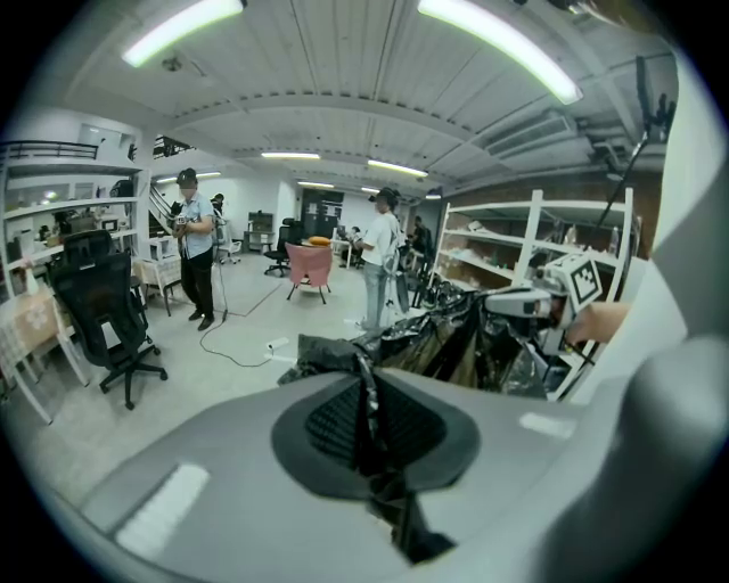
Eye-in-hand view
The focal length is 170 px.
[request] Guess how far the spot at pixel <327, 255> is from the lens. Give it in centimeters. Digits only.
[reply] 229.4
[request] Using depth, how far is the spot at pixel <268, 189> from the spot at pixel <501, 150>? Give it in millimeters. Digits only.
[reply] 5547
